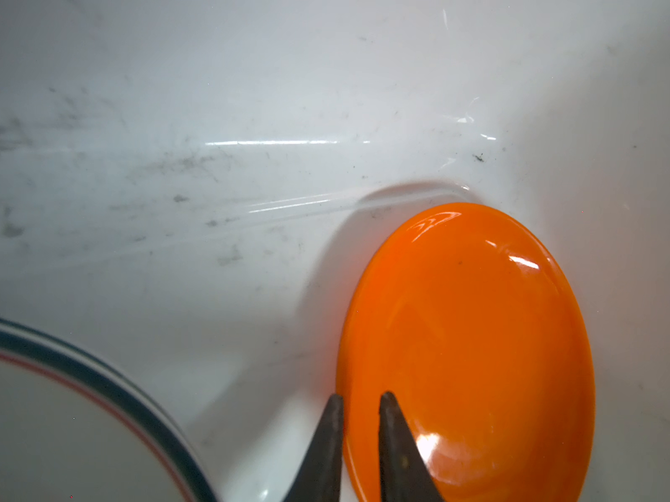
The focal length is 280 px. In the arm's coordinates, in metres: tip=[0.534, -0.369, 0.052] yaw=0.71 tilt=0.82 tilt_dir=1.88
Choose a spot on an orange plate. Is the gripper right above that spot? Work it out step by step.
Orange plate: pixel (464, 331)
Spot straight below the gripper: (333, 393)
Gap right in the image ~ 0.060 m
Gap up in the image ~ 0.022 m
Image right, in the arm's axes = (cos(yaw), sin(yaw)) = (cos(0.71), sin(0.71)) = (0.758, 0.652)
Image up, in the arm's axes = (-sin(yaw), cos(yaw)) = (-0.652, 0.758)
Move = gap right * image right + gap up * image up = 0.060 * (0.758, 0.652) + 0.022 * (-0.652, 0.758) = (0.031, 0.056) m
Target = tip + move = (0.534, -0.369) + (0.031, 0.056) = (0.565, -0.313) m
Distance to move = sqrt(0.031**2 + 0.056**2) = 0.064 m
Lined up (within 0.02 m)? 0.064 >= 0.02, so no
